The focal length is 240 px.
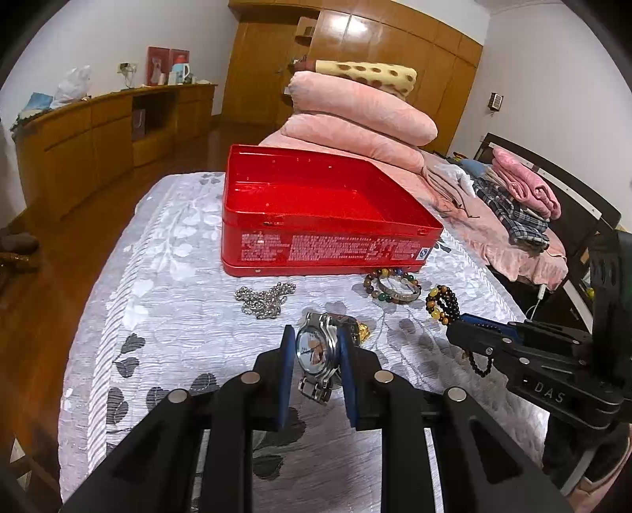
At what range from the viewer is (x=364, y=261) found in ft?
0.836

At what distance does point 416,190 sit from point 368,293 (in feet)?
2.392

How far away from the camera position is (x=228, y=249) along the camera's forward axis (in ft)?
0.659

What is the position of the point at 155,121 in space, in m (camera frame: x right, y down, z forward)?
(-1.449, -1.324, 1.520)

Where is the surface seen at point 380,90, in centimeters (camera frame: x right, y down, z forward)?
(27.5, -76.1, 80.1)

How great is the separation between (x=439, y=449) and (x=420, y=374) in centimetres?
14.3

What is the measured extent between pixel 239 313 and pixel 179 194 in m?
0.234

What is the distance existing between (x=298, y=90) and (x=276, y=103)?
9.615 ft

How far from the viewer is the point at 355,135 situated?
866 mm

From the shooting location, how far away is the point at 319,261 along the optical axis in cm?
23.5

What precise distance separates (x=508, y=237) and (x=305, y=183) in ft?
3.356

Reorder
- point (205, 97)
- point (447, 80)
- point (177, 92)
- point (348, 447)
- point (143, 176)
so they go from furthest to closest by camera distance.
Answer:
1. point (447, 80)
2. point (205, 97)
3. point (177, 92)
4. point (143, 176)
5. point (348, 447)

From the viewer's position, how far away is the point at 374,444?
13.1 centimetres

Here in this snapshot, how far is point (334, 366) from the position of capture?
11.1cm

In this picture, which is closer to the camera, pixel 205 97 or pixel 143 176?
pixel 143 176

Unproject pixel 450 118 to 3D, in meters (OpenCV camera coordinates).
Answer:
(1.926, -2.164, 2.592)

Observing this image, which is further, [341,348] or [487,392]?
[487,392]

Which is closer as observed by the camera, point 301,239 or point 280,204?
point 301,239

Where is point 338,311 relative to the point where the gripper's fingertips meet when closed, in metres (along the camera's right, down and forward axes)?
(0.021, 0.004, 0.089)

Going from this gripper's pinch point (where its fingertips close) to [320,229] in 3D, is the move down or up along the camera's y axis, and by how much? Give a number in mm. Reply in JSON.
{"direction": "up", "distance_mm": 69}

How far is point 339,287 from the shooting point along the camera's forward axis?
24.2cm

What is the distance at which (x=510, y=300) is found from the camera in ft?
1.008

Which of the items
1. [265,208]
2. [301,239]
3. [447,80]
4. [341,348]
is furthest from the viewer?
[447,80]

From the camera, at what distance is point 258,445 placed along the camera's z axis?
11.7cm

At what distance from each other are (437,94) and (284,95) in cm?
221.4

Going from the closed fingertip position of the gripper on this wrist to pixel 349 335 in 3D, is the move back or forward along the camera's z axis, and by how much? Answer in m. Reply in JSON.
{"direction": "back", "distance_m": 0.022}

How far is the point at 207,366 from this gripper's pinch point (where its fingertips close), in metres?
0.085
